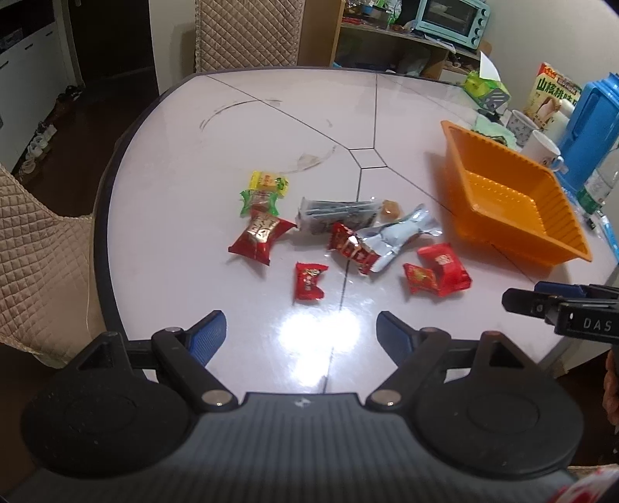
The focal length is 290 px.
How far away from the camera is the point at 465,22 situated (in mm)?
948

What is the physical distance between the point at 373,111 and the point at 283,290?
406 mm

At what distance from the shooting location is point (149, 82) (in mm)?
1948

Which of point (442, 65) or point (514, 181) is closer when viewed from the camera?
point (514, 181)

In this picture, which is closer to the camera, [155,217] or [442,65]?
[155,217]

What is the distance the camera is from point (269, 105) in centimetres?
46.5

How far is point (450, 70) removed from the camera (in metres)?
1.104

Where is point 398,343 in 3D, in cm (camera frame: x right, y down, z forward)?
(3.9, 4.0, 10.8)

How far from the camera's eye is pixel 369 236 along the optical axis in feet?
0.959

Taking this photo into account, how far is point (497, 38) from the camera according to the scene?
92.5 centimetres

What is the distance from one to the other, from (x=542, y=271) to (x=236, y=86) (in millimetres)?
633

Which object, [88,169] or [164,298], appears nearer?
[164,298]

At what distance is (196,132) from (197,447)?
437mm

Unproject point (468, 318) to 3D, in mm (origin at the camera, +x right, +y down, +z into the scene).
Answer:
(181, 81, 270)

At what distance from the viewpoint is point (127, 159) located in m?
0.351

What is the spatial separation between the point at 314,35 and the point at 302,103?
87.1cm

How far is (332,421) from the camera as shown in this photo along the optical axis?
0.053m
